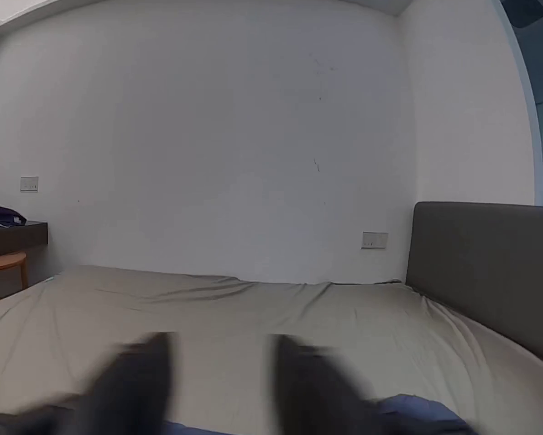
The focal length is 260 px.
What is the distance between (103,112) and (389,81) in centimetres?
176.9

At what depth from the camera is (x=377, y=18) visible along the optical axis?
1.408 m

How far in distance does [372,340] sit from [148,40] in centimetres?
190.4

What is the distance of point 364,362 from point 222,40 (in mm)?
1687

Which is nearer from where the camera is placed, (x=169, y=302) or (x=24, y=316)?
(x=24, y=316)

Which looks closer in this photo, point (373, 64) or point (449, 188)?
point (449, 188)

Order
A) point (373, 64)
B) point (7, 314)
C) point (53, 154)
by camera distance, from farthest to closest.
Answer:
point (373, 64)
point (53, 154)
point (7, 314)

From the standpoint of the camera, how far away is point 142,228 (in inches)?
51.06

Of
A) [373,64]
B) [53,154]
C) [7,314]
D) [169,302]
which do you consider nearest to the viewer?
[7,314]

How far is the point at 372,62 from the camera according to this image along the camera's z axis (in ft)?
4.646

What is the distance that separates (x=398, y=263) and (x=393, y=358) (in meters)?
0.918

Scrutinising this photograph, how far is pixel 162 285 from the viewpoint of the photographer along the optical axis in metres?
1.143

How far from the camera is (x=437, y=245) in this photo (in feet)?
3.989

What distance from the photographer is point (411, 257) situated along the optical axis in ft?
4.707

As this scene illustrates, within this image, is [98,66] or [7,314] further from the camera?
[98,66]

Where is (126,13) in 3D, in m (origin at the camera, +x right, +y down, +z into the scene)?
(-0.892, -1.387, 1.188)

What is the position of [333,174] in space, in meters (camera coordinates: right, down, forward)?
(0.350, -0.235, 1.418)

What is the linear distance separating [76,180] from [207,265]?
940mm

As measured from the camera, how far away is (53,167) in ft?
3.902

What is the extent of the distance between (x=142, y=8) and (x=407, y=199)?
208.8 cm

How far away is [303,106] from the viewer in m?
1.377

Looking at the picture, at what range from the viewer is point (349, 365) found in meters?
0.653

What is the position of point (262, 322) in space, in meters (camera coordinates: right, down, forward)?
(-0.026, 0.383, 0.905)
